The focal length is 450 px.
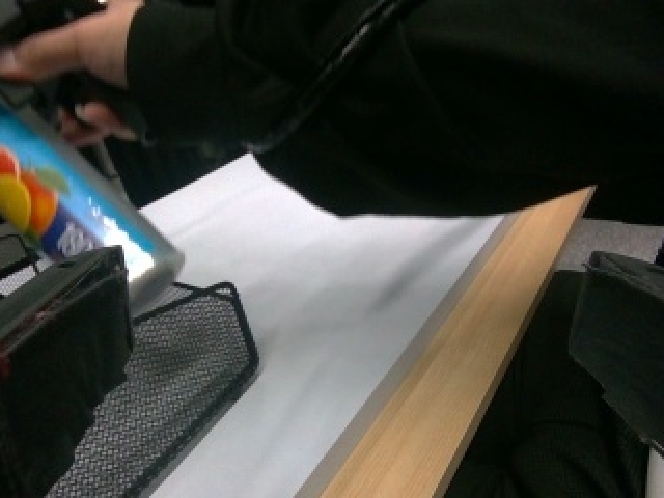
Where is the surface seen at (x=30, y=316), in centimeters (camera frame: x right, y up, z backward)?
(-4.2, -0.9, -6.0)

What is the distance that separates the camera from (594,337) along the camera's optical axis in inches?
3.29

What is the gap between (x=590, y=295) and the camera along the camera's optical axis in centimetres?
8.3

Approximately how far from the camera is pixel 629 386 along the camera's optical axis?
0.078 metres

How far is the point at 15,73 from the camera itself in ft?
0.790

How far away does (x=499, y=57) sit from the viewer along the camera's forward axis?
165 mm

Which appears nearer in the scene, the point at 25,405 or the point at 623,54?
the point at 25,405

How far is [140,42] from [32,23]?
0.074 m

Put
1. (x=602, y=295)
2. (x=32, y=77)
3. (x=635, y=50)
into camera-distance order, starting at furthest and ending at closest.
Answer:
(x=32, y=77)
(x=635, y=50)
(x=602, y=295)

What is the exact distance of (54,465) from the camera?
6.4cm

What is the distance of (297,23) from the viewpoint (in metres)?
0.182

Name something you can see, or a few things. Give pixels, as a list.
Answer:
- can (40, 196)

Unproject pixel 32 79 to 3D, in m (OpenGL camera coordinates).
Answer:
(-0.170, 0.096, -0.245)

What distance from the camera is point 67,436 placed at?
0.218 ft

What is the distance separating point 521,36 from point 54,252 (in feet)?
0.818

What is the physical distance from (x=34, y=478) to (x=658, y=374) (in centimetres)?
9.4

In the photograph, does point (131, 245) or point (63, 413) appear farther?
point (131, 245)

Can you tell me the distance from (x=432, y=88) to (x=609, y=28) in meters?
0.060
